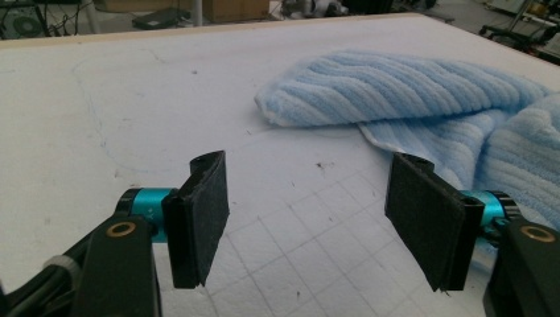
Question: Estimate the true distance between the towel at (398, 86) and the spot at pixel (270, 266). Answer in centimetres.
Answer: 16.9 centimetres.

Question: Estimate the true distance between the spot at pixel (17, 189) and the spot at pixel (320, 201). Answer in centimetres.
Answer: 16.3 centimetres.

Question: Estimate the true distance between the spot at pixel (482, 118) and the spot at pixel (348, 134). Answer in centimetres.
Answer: 10.2 centimetres.

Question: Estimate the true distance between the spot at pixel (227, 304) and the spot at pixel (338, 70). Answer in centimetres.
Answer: 19.6 centimetres.

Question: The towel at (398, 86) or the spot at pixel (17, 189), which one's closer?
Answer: The spot at pixel (17, 189).

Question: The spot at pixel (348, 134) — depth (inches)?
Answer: 9.0 inches.

